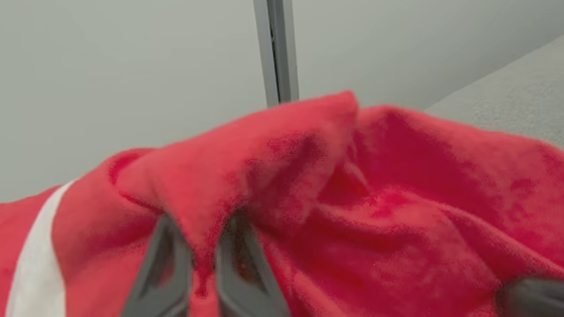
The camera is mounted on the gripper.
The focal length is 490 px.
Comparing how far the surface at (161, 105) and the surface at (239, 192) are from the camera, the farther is the surface at (161, 105).
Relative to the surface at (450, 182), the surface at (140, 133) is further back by 23.0 in.
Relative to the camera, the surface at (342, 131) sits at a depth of 4.3 in.
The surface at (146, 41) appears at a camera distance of 26.4 in.
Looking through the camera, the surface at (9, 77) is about 22.1 in away.
